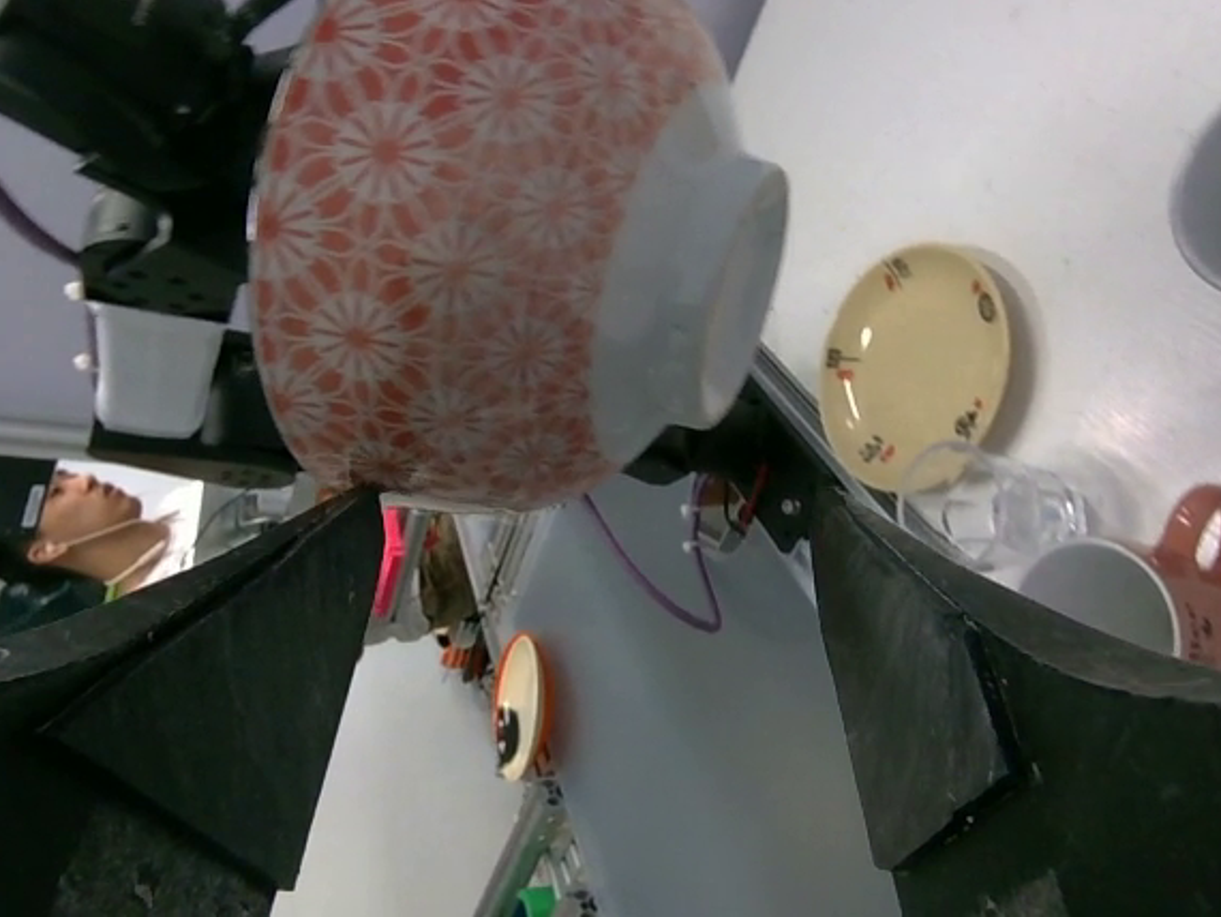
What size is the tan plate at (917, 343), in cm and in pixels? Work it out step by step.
Physical span ≈ 12.9 cm
Edges: (915, 247), (915, 457)
Apparent span = 457 - 247 = 210 px
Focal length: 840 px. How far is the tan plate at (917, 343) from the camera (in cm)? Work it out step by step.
Depth = focal length · physical span / apparent span = 840 · 12.9 / 210 = 51.6 cm
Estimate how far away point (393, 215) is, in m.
0.120
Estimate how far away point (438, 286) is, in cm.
12.2
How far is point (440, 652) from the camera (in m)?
2.982
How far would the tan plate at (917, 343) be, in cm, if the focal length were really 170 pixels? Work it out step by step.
Depth = focal length · physical span / apparent span = 170 · 12.9 / 210 = 10.4 cm
